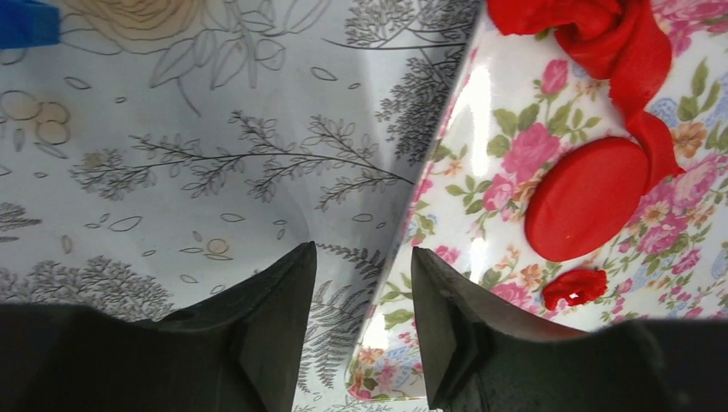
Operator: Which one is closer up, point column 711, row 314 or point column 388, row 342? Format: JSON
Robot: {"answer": "point column 388, row 342"}
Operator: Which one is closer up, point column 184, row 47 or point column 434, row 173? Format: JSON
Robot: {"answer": "point column 184, row 47"}
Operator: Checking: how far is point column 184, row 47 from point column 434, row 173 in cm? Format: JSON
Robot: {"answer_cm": 9.8}
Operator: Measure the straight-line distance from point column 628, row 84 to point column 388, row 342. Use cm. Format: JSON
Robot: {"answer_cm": 15.5}
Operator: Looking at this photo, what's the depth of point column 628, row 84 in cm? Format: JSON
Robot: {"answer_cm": 13.1}
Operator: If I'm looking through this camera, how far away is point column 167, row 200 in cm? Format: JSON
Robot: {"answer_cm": 13.0}
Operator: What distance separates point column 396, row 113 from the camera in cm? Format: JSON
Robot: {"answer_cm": 13.6}
